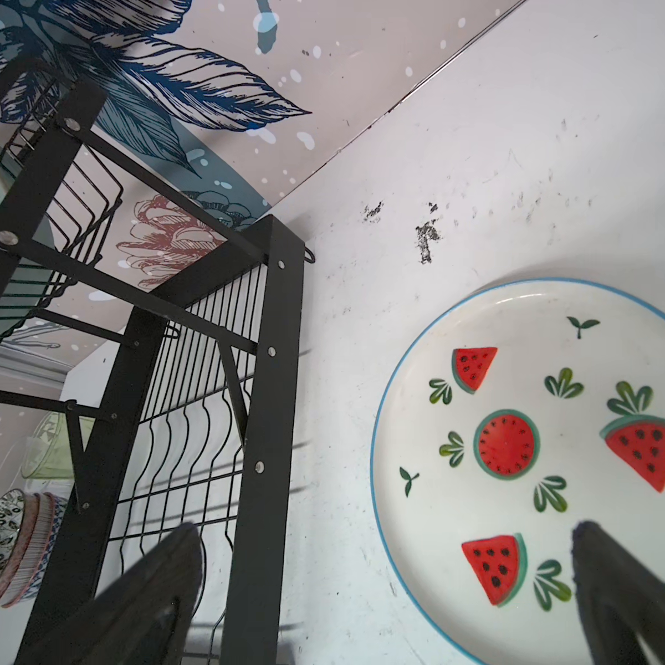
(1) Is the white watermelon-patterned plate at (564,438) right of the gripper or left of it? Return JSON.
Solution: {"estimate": "right"}
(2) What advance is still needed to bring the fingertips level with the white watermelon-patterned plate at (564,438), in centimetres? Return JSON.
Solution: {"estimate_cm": 10.6}
